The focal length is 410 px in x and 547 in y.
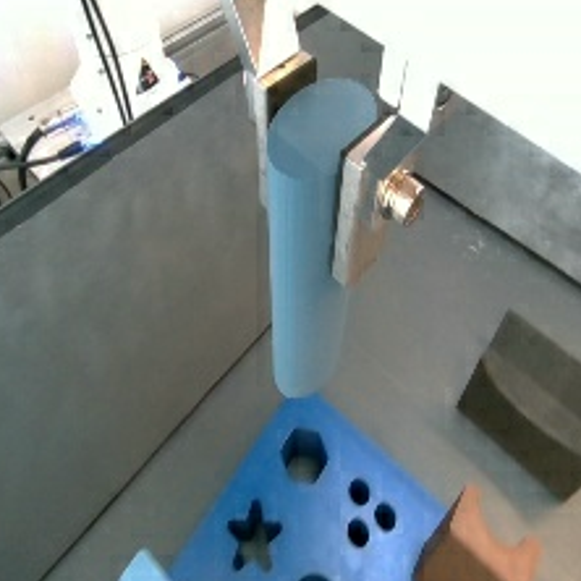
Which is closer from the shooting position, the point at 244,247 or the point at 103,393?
the point at 103,393

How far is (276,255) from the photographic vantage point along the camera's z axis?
0.455 feet

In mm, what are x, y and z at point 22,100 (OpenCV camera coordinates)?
(-514, -273, 785)

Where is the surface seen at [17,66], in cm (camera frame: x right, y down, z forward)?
(-50.8, -31.2, 76.3)

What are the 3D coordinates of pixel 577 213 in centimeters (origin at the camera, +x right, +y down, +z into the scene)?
(37.3, -7.5, 53.1)

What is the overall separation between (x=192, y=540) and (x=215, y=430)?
111mm

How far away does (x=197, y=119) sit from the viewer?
0.456 m

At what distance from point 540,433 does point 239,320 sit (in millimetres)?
320

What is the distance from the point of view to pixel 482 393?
1.356 ft

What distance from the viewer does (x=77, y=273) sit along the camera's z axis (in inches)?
15.12

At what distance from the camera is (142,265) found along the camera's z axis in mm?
418

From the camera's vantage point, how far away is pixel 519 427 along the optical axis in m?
0.396

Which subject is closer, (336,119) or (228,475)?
(336,119)

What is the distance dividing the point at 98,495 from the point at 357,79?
50.2 cm

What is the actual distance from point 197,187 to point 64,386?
0.661 ft

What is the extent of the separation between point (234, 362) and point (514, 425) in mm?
298

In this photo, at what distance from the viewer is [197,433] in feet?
1.434

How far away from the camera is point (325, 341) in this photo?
165mm

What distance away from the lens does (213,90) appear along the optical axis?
18.45 inches

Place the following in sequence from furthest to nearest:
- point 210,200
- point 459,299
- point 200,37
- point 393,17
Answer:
1. point 200,37
2. point 459,299
3. point 210,200
4. point 393,17

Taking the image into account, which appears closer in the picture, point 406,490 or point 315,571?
point 315,571

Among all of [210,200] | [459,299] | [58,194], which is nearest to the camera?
[58,194]

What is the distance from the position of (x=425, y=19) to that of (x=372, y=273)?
483 millimetres
